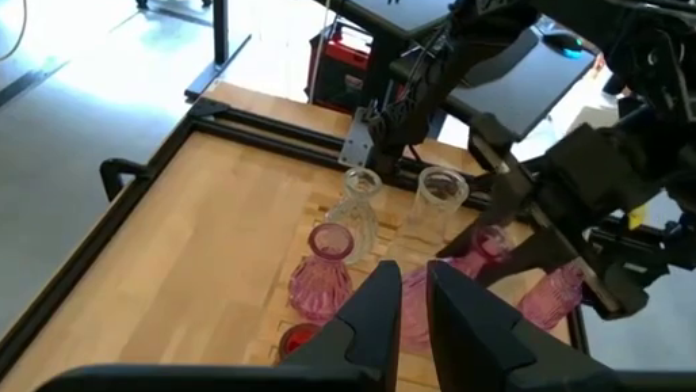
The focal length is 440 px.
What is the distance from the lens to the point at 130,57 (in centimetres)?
236.3

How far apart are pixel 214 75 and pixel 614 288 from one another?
2348mm

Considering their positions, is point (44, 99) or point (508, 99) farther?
point (44, 99)

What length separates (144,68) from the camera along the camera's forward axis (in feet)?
7.62

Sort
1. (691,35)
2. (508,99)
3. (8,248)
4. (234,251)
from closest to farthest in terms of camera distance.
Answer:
(691,35) → (234,251) → (508,99) → (8,248)

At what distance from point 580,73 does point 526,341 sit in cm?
129.1

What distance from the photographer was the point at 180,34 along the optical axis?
260.4 cm

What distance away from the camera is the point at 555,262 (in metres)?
0.32

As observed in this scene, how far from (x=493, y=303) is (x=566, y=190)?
27.8 cm

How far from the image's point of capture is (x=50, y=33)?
7.795ft

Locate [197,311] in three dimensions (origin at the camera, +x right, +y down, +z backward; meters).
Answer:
(-0.202, 0.155, -0.595)

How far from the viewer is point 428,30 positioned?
1.00 m

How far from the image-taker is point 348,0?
3.334 feet

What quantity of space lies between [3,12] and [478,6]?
2856mm

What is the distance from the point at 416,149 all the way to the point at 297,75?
5.725 feet

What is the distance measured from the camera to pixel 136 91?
219.6 cm

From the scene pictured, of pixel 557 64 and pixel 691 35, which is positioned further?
pixel 557 64

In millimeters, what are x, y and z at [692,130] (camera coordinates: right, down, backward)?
(245, -46, -297)

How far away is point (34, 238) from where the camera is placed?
1.56 meters

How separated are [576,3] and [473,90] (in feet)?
1.99

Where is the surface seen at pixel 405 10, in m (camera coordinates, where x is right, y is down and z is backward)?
(0.136, -0.437, -1.028)

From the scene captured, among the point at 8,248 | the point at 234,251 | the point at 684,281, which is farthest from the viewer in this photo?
the point at 684,281
